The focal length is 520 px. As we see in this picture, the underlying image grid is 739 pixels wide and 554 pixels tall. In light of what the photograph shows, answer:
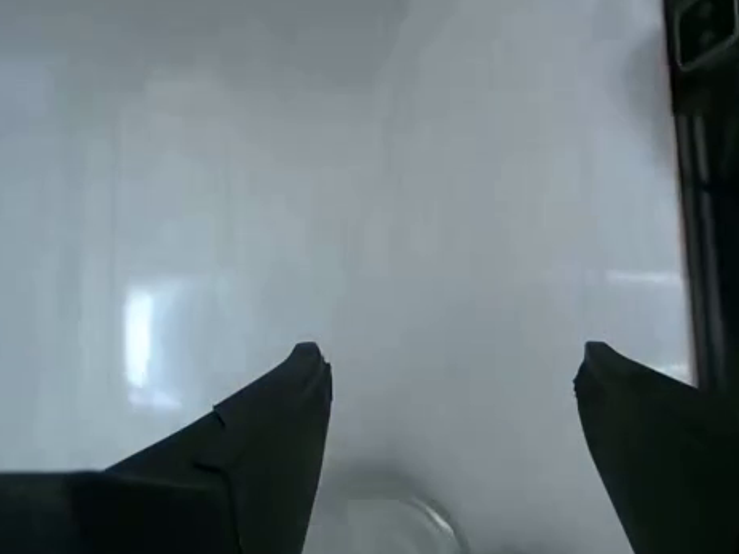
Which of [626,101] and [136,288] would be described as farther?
[626,101]

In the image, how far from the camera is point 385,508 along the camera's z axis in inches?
9.73

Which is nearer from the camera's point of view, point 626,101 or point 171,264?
point 171,264

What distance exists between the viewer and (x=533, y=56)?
32.1 cm

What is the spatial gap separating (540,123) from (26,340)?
0.30 meters

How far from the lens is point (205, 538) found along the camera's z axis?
54 millimetres

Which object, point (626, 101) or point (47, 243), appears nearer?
point (47, 243)

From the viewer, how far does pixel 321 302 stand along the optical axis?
0.28 metres

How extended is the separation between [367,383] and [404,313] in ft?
0.14

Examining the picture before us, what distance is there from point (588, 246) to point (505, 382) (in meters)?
0.10

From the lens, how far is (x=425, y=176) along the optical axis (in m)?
0.30

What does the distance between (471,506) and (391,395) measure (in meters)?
0.07

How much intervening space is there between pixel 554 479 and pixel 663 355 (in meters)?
0.10

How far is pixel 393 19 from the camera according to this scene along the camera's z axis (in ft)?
1.02

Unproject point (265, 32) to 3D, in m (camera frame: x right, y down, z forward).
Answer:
(-0.058, -0.139, 0.298)

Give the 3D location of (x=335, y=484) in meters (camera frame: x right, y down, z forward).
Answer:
(-0.017, 0.105, 0.263)

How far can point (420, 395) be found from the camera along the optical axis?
10.83 inches

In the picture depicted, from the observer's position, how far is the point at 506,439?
27.7 centimetres

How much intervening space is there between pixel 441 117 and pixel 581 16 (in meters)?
0.13

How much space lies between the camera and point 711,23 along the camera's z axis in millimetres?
295

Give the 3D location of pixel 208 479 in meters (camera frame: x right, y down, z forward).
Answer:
(-0.017, 0.022, 0.057)
